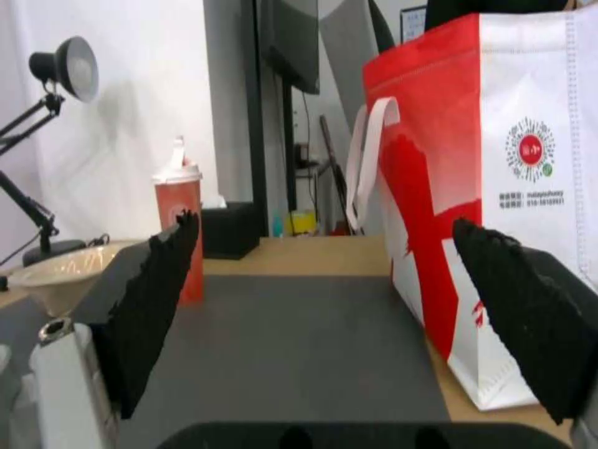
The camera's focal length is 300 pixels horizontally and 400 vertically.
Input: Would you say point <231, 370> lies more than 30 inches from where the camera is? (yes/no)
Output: no
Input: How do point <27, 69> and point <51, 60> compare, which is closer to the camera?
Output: point <51, 60>
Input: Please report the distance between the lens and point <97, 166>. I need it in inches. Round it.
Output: 41 inches
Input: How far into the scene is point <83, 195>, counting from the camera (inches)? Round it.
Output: 42 inches
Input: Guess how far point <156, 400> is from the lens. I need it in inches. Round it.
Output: 14 inches
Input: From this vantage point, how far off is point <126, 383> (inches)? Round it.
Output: 3 inches
